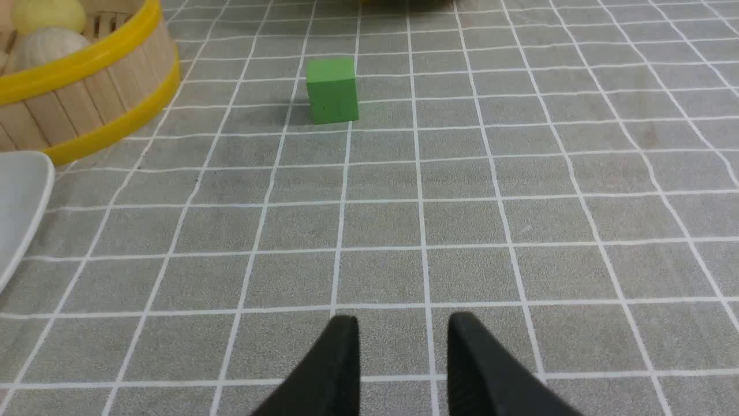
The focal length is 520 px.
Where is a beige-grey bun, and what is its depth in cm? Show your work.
Location: (49, 43)
Edges: (17, 55), (79, 33)
Span in pixels = sqrt((79 - 17)^2 + (55 - 33)^2) = 66 px
Physical span: about 4.7 cm
Depth = focal length * physical span / span in pixels = 520 * 4.7 / 66 = 37.0 cm
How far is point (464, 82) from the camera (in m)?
0.43
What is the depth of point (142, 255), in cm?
30.4
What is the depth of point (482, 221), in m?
0.31
